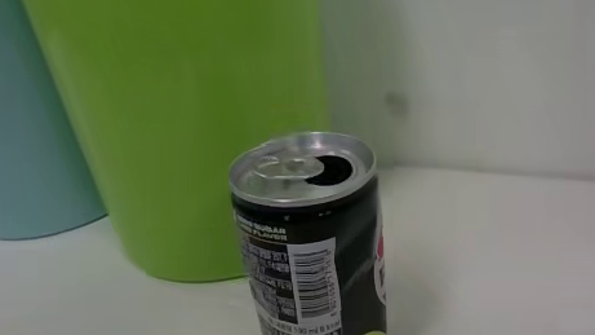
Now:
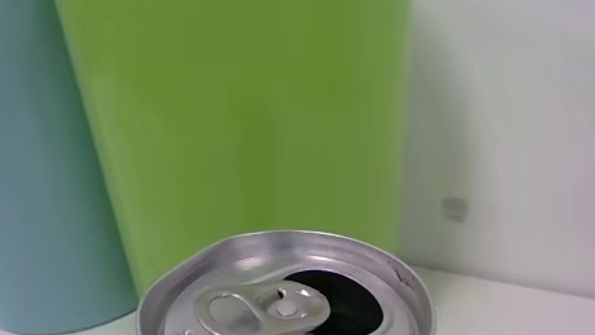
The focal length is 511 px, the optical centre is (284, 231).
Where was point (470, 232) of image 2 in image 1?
[412, 125]
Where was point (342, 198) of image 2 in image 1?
[257, 70]
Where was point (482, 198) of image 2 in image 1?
[419, 91]
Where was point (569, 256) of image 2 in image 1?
[502, 139]
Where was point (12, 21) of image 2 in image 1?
out of view
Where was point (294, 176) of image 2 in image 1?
[208, 48]
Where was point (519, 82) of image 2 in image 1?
out of view
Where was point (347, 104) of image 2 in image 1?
out of view
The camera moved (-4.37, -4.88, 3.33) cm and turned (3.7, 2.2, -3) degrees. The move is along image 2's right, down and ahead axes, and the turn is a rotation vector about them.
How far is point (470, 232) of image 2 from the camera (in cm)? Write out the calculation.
In image 1: (412, 125)
Lens distortion: small
With the camera's turn undone = (412, 125) rotated by (-3.7, -2.2, 3) degrees = (394, 166)
Shift in x = 394 - 470 = -76 px
Pixels from centre = 394 - 284 = 110 px
Depth = (focal length * move right - pixels from centre * move ahead) / shift = (511 * (-4.37) - 110 * 3.33) / (-76) = (-2233.07 - 366.3) / (-76) = -2599.37 / (-76) = 34.2 cm
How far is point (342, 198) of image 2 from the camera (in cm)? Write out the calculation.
In image 1: (257, 70)
Lens distortion: small
With the camera's turn undone = (257, 70) rotated by (-3.7, -2.2, 3) degrees = (245, 104)
Shift in x = 245 - 342 = -97 px
Pixels from centre = 245 - 284 = -39 px
Depth = (focal length * move right - pixels from centre * move ahead) / shift = (511 * (-4.37) - (-39) * 3.33) / (-97) = (-2233.07 - (-129.87)) / (-97) = -2103.2 / (-97) = 21.7 cm
